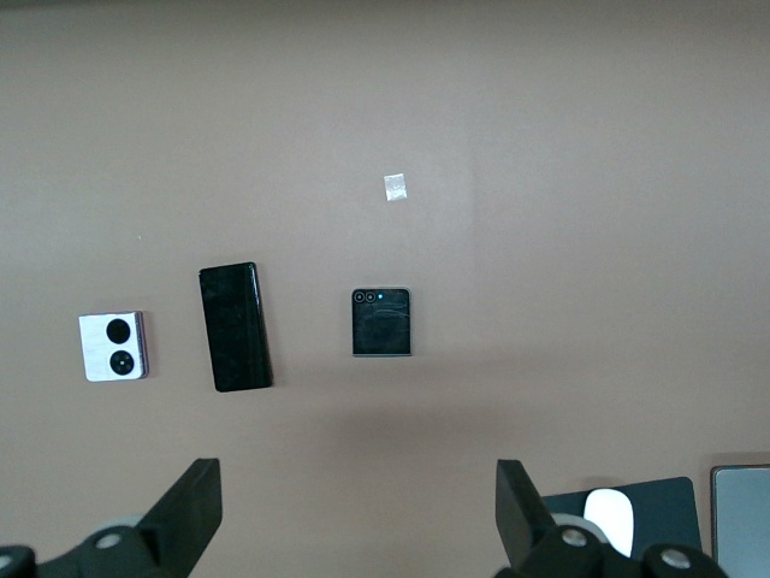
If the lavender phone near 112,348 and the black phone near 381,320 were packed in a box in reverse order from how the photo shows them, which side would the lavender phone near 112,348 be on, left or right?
right
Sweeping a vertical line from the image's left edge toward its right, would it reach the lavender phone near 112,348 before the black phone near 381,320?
yes
